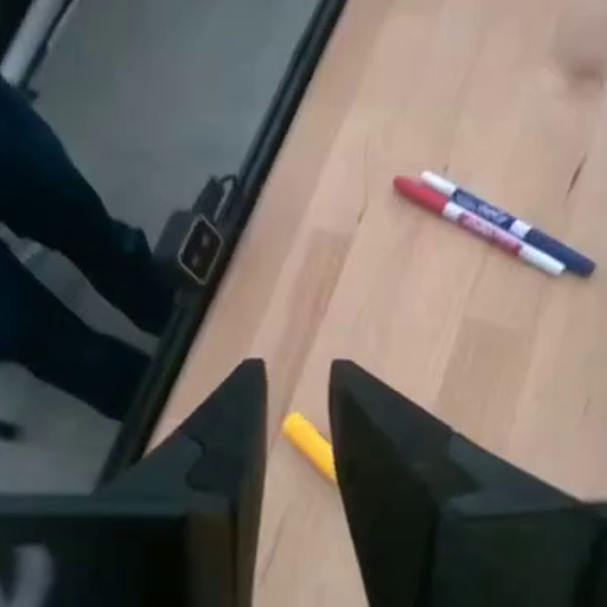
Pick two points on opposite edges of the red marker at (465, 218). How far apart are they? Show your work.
True size ≈ 13.4 cm
Edges: (394, 179), (561, 271)
Apparent size = √((561 - 394)² + (271 - 179)²) = 191 px
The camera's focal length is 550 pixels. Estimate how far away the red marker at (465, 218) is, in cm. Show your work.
Distance from the camera = focal length · true size / apparent size = 550 · 13.4 / 191 = 38.6 cm
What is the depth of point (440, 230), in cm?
40.3
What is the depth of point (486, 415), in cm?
34.0
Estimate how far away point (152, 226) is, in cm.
152.6
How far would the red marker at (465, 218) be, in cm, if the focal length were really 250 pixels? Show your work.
Distance from the camera = focal length · true size / apparent size = 250 · 13.4 / 191 = 17.5 cm
